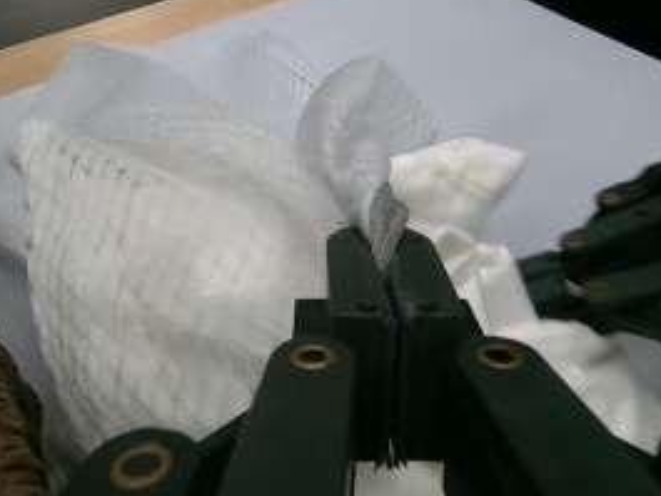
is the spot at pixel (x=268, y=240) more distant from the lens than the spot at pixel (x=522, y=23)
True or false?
False
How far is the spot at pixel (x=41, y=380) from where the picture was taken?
8.8 inches
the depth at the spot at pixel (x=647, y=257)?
7.4 inches
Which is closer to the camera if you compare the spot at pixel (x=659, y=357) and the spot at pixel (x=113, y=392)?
The spot at pixel (x=113, y=392)
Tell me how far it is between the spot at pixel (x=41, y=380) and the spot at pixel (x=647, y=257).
9.4 inches
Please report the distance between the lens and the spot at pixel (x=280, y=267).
5.6 inches
